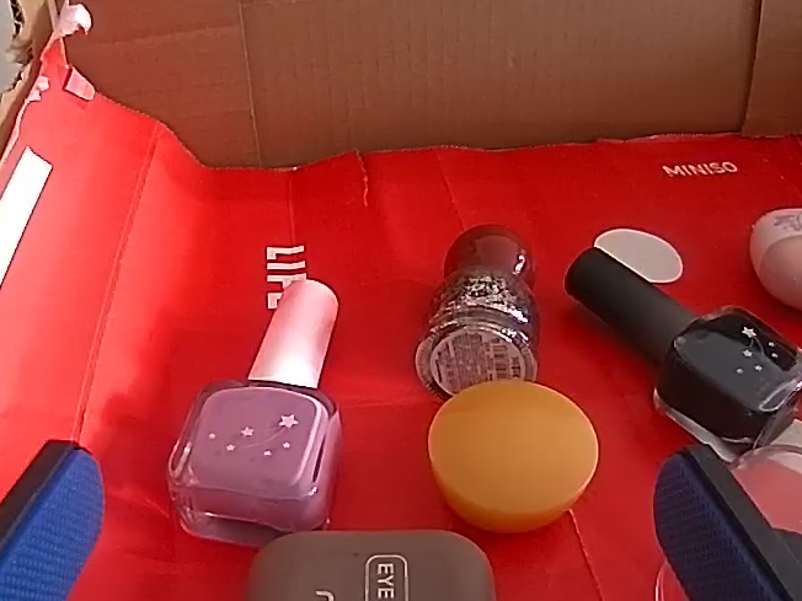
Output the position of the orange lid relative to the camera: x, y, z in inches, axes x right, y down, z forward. (1.2, 1.8, 6.1)
